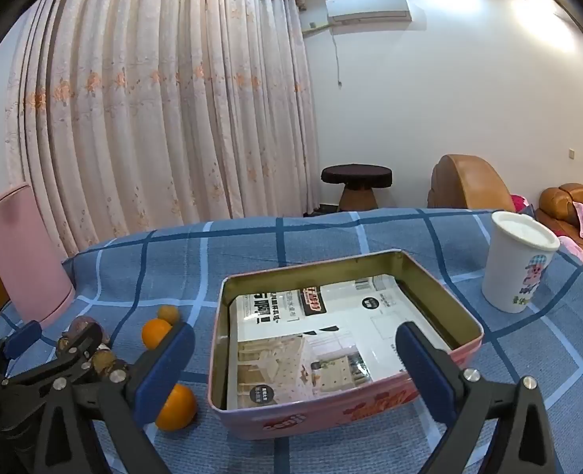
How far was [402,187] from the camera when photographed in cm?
227.9

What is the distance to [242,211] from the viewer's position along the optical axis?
1609 mm

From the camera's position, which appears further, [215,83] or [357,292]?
[215,83]

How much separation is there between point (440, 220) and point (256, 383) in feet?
1.04

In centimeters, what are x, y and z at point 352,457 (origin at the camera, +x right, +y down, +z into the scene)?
(4.0, 14.1, 10.4)

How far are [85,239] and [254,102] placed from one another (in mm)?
1400

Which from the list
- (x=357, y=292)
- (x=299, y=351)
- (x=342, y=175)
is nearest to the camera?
(x=299, y=351)

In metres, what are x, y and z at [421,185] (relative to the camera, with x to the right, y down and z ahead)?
(1.309, -0.544, 2.170)

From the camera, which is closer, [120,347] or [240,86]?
[120,347]

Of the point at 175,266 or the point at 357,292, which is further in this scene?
the point at 175,266

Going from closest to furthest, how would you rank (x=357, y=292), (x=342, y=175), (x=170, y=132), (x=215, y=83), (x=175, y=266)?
(x=357, y=292)
(x=175, y=266)
(x=170, y=132)
(x=215, y=83)
(x=342, y=175)

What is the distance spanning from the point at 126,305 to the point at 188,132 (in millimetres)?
1185

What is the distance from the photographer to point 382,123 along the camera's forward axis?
2.09 m

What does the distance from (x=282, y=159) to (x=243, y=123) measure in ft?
1.88

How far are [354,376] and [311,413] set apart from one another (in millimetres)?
65

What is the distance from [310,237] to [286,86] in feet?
6.68

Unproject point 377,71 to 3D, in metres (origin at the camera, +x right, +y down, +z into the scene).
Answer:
(0.823, -1.635, 1.852)

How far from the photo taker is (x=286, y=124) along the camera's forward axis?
1961 millimetres

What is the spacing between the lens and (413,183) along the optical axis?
86.74 inches

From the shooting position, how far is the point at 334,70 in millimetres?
2023

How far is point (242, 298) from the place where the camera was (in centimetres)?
25.1

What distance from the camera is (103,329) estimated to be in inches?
8.71

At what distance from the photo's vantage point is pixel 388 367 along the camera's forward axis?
0.17 m
